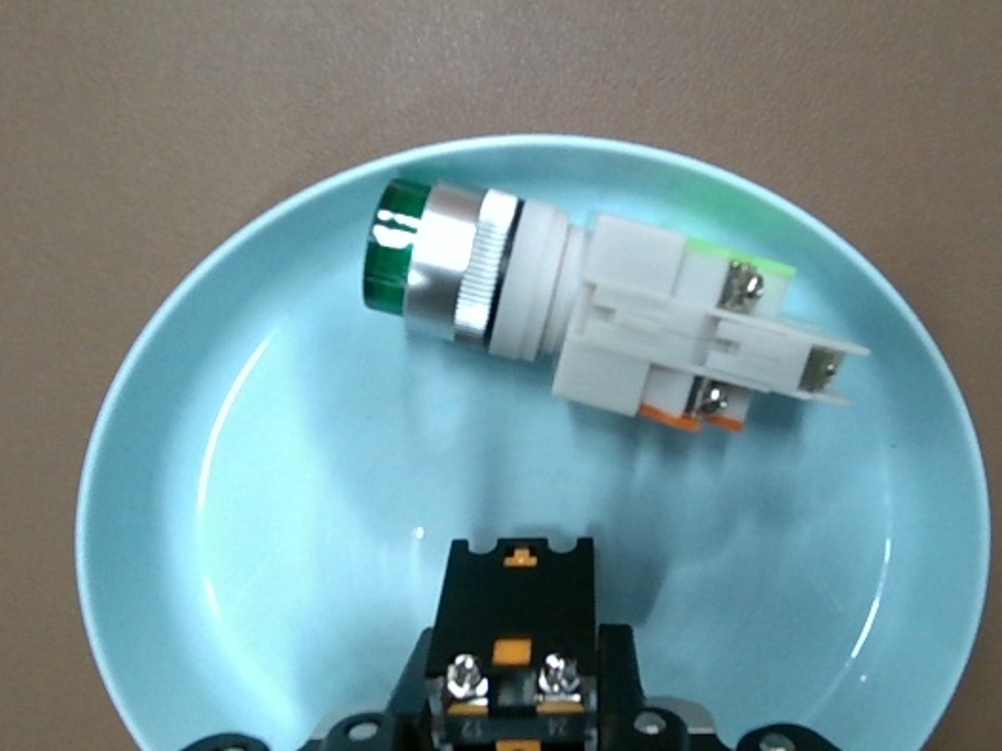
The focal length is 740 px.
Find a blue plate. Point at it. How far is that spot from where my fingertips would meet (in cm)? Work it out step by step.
Where the fingertips would meet: pixel (527, 668), depth ≈ 16.4 cm
Blue plate: pixel (291, 457), depth ≈ 15.6 cm
Ahead = object depth − fingertip depth = 15.6 − 16.4 = -0.8 cm
Right of the fingertips ≈ -5.0 cm
Down from the fingertips ≈ -4.8 cm
Distance = √(ahead² + right² + down²) = √((-0.8)² + (-5.0)² + (-4.8)²) = 7.0 cm
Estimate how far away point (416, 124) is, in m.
0.141
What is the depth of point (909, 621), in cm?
16.3
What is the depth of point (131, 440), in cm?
14.4
